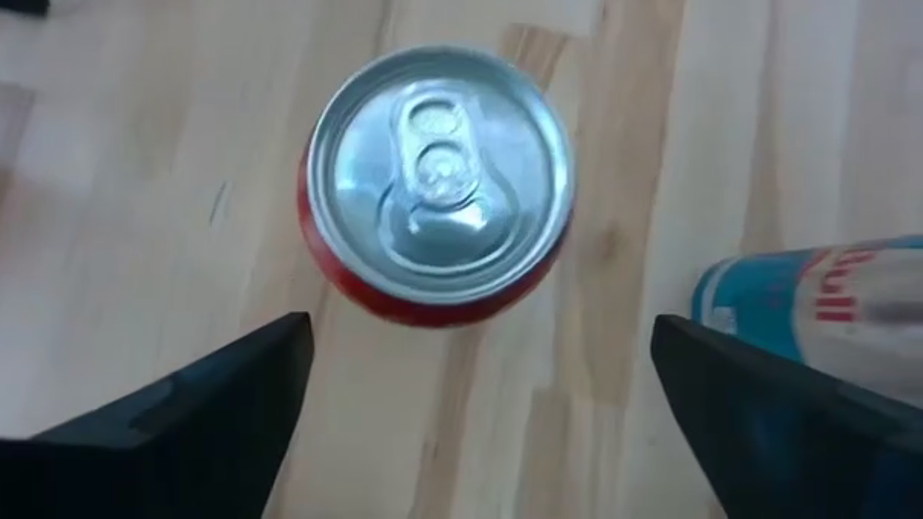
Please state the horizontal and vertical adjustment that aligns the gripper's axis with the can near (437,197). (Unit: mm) 11 millimeters to the left; 31 millimeters up
